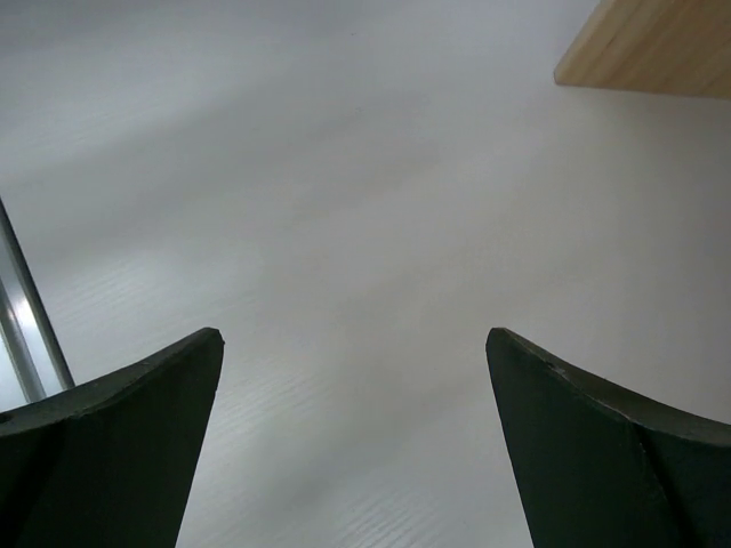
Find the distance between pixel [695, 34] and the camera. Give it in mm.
Along the camera's viewing axis, pixel [695, 34] is 298 mm out.
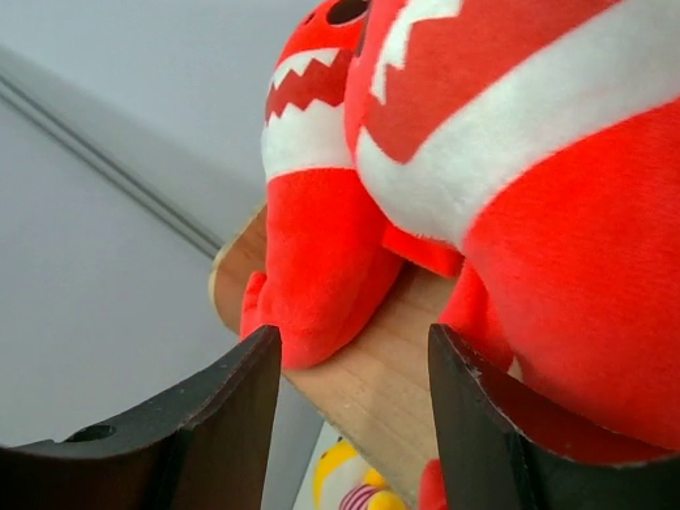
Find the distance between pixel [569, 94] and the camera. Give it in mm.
Along the camera's viewing axis, pixel [569, 94] is 104 mm out.
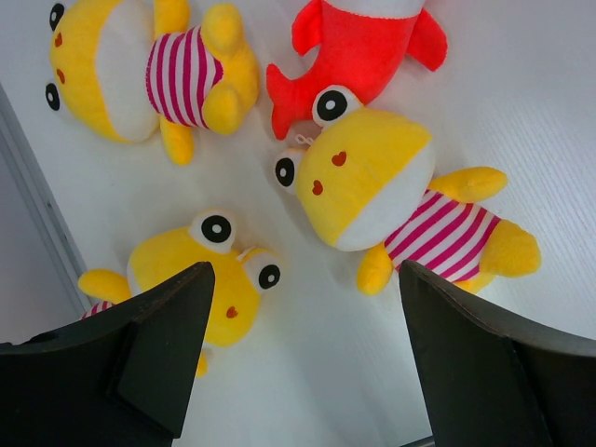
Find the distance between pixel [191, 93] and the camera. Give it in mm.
Along the camera's viewing axis, pixel [191, 93] is 294 mm out.
